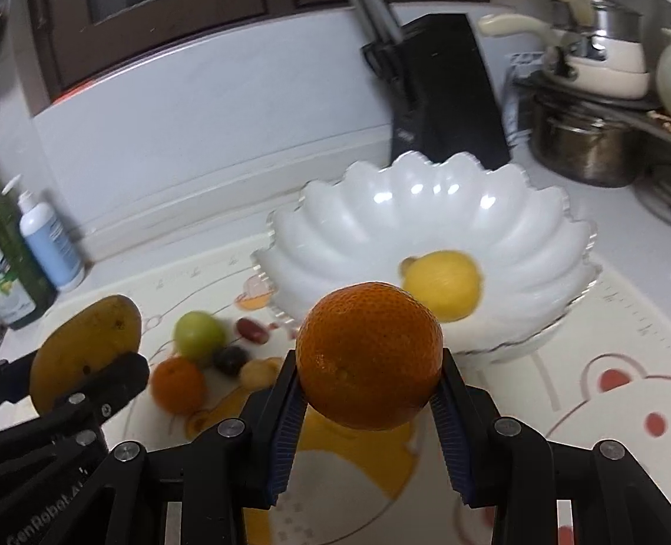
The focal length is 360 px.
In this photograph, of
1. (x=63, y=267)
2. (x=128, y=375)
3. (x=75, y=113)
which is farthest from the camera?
(x=63, y=267)

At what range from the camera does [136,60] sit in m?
0.40

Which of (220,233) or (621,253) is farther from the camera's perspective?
(220,233)

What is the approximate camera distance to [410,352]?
95 mm

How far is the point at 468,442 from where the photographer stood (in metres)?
0.07

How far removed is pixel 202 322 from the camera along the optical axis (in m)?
0.29

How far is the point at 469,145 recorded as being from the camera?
44.4 centimetres

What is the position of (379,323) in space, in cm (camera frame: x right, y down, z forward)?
(1.2, 1.4, 9.7)

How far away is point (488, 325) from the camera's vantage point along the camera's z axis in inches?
10.71

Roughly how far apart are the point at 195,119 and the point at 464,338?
42.7cm

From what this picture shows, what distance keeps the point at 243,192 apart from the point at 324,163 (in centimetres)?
12.7

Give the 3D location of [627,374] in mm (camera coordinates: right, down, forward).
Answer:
(226, 83, 210)

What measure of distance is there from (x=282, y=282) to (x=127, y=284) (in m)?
0.26

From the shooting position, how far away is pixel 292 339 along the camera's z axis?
1.023 ft

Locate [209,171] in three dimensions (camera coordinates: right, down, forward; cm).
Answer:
(-18.4, -14.4, 48.9)

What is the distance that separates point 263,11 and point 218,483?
56.7cm

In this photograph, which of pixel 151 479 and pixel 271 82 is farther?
pixel 271 82

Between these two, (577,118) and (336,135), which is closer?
(577,118)

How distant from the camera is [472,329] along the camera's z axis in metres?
0.27

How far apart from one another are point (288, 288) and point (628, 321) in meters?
0.30

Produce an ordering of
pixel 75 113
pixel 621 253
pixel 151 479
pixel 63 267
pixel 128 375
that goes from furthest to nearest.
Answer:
pixel 63 267
pixel 75 113
pixel 621 253
pixel 128 375
pixel 151 479

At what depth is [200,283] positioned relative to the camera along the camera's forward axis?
396 millimetres

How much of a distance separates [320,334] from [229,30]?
0.50 metres
